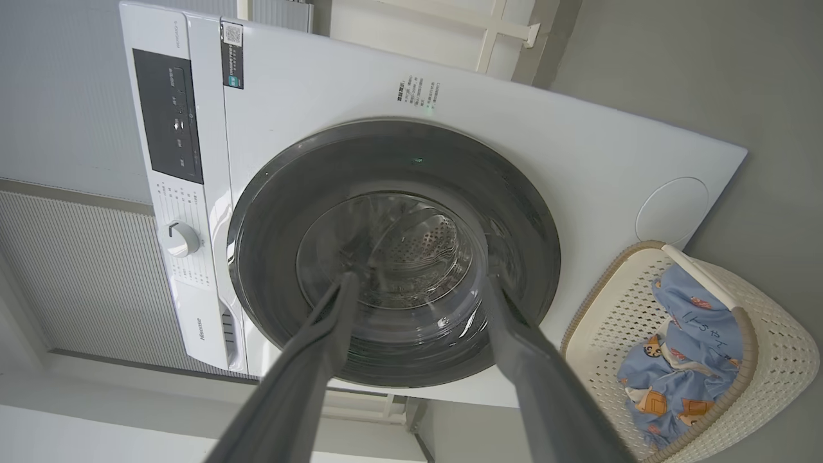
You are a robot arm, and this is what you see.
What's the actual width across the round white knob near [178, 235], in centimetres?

I'd estimate 4.8 centimetres.

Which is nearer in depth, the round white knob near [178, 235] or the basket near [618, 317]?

The round white knob is nearer the lens.

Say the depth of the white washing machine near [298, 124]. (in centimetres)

I'd estimate 37.0 centimetres.

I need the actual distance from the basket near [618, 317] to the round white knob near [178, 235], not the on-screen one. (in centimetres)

About 66.3 centimetres apart.

